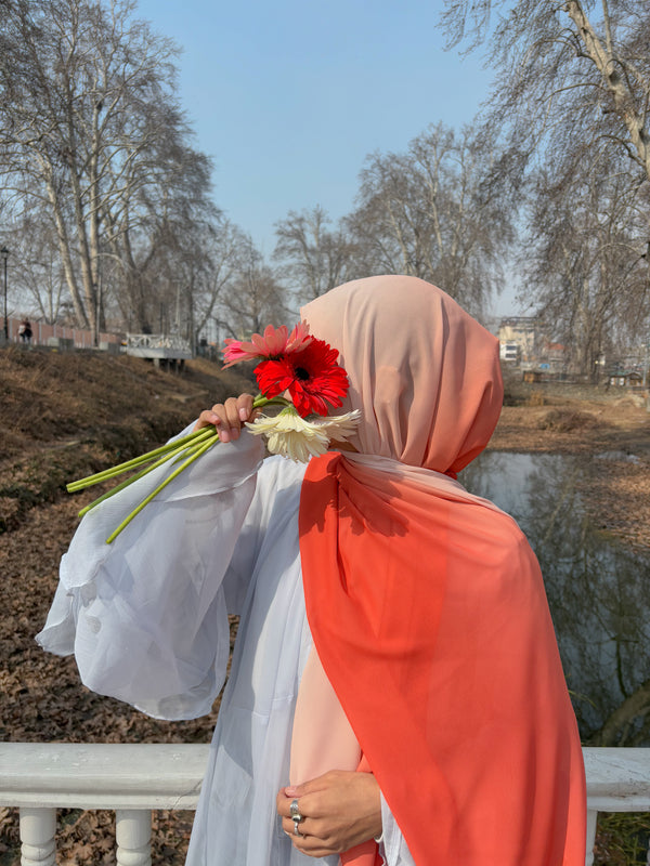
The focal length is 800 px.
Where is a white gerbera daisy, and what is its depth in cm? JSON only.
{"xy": [302, 433], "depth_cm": 81.6}
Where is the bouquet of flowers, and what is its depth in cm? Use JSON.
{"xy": [280, 431], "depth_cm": 81.3}
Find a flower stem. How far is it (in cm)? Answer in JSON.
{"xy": [135, 461], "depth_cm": 86.3}
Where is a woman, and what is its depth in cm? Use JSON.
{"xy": [348, 618], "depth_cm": 86.8}
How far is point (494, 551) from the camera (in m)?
0.86
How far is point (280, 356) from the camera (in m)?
0.85
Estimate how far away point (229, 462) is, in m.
0.89
